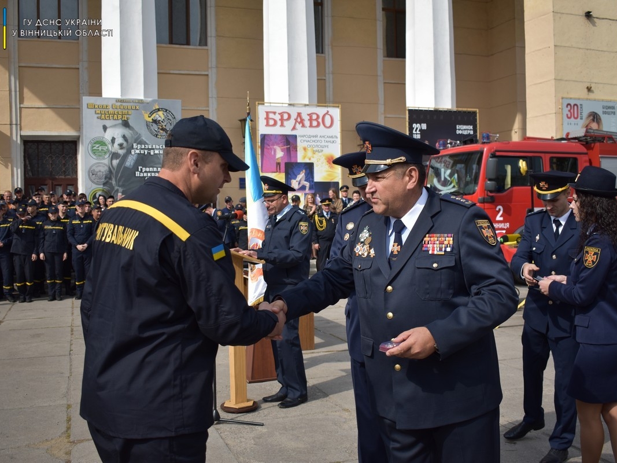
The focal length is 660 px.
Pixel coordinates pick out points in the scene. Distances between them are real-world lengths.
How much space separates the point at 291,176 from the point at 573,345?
14.5m

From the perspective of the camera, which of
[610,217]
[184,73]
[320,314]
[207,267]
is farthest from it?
[184,73]

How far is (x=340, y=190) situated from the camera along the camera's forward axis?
1911 cm

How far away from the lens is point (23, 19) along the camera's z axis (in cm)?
2102

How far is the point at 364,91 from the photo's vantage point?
80.2ft

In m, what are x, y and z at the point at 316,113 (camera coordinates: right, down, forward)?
(0.22, -3.28, 18.36)

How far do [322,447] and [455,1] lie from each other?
24447 millimetres

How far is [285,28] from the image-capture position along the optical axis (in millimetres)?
18603

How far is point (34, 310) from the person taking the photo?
1245 centimetres

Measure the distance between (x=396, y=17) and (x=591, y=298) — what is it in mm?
23063

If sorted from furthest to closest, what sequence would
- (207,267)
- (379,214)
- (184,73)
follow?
(184,73), (379,214), (207,267)

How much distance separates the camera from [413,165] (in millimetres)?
3012

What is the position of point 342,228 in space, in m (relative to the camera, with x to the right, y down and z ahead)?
(0.25, -0.02, 4.88)

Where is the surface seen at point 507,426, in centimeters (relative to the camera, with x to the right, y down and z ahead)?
(161, 158, 540)

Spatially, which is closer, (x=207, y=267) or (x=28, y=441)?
(x=207, y=267)

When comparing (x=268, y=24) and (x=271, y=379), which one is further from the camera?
(x=268, y=24)

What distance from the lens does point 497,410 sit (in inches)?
117

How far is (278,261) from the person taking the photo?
627 cm

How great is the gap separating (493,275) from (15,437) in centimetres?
434

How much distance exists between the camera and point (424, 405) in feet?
9.17

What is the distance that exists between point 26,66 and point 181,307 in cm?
2092

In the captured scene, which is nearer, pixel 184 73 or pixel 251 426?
pixel 251 426

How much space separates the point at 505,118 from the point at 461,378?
25.2m
